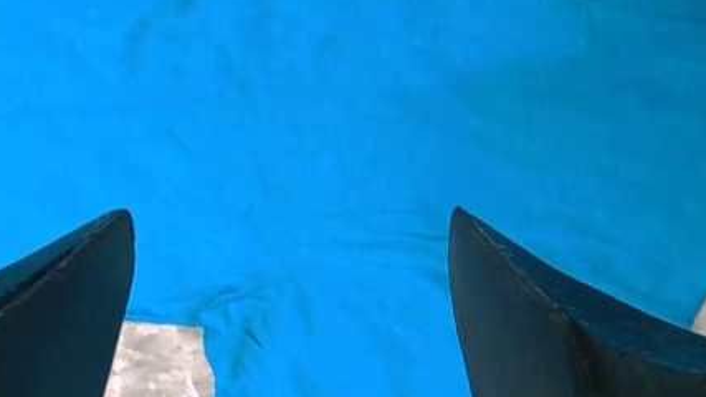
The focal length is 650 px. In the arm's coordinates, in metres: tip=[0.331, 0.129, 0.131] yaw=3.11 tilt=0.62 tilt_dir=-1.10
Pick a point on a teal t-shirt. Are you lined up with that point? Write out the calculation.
Teal t-shirt: at (288, 9)
Going straight down, the gripper lands at: (399, 98)
Gap right in the picture ≈ -0.045 m
Gap up in the picture ≈ 0.033 m
Picture right, in the arm's axes = (cos(yaw), sin(yaw)) = (cos(3.11), sin(3.11)) = (-1.000, 0.032)
Picture up, in the arm's axes = (-sin(yaw), cos(yaw)) = (-0.032, -1.000)
Move = gap right * picture right + gap up * picture up = -0.045 * (-1.000, 0.032) + 0.033 * (-0.032, -1.000) = (0.044, -0.034) m
New position = tip + move = (0.331, 0.129) + (0.044, -0.034) = (0.375, 0.095) m
Distance to move = sqrt(0.044^2 + (-0.034)^2) = 0.056 m
Lined up (within 0.02 m)? 0.056 >= 0.02, so no
